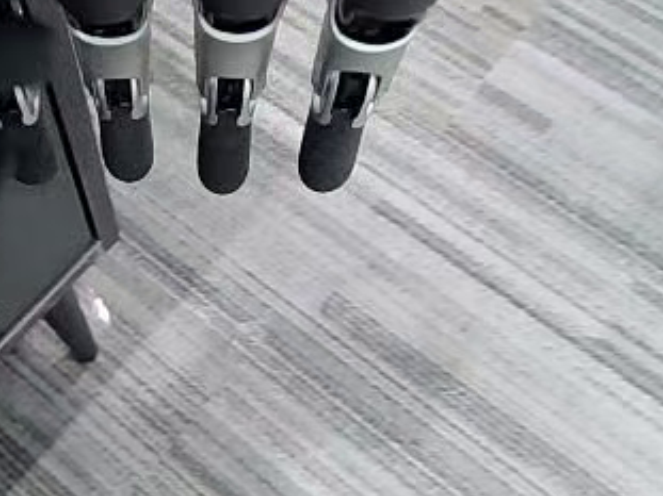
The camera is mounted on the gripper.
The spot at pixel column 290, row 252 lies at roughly 0.701 m from the camera.
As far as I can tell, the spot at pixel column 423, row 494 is 0.608 m from the camera.
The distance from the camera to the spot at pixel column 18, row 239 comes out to 0.340 m.
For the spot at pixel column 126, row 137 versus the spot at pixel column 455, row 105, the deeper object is the spot at pixel column 455, row 105.
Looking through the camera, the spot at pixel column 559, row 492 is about 0.634 m away.
